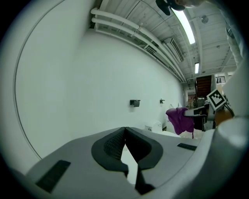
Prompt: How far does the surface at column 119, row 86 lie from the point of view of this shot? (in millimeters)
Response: 1047mm.

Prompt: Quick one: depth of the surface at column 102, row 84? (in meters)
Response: 0.909m.

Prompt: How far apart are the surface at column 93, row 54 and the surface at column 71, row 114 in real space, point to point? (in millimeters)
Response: 1032mm.

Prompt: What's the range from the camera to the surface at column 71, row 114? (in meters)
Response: 0.667m.

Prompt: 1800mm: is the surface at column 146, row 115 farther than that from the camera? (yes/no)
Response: No.

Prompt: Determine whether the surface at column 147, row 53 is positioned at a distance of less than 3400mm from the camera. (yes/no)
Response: Yes.

